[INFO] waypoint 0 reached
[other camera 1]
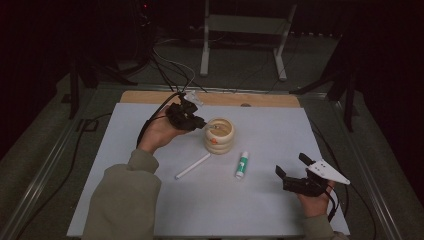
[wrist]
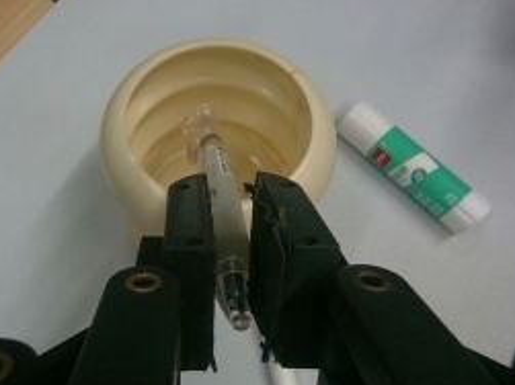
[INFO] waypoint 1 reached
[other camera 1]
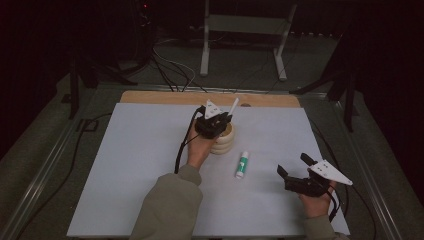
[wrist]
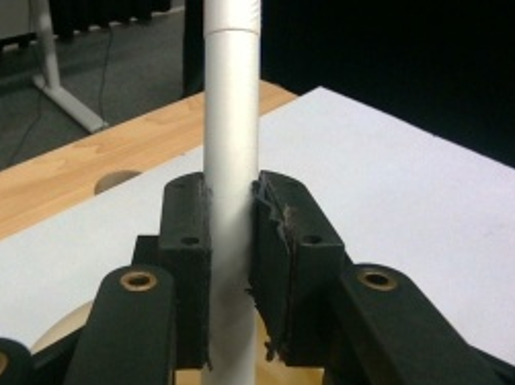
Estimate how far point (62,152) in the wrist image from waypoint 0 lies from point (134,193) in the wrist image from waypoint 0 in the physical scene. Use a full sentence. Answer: A straight line from point (134,193) in the wrist image from waypoint 0 to point (62,152) in the wrist image from waypoint 0 would be 13.5 centimetres long.
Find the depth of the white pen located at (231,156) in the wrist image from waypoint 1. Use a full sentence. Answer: The camera sees the white pen located at (231,156) in the wrist image from waypoint 1 at a depth of 8.7 centimetres.
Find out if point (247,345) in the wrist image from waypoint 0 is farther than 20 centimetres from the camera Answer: Yep
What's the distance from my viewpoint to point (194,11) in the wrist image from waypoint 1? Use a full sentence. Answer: The distance between the camera and point (194,11) in the wrist image from waypoint 1 comes out to 135.0 centimetres.
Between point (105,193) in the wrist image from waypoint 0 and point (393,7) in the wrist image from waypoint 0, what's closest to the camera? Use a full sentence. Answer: Of point (105,193) in the wrist image from waypoint 0 and point (393,7) in the wrist image from waypoint 0, nearest the camera position is point (105,193) in the wrist image from waypoint 0.
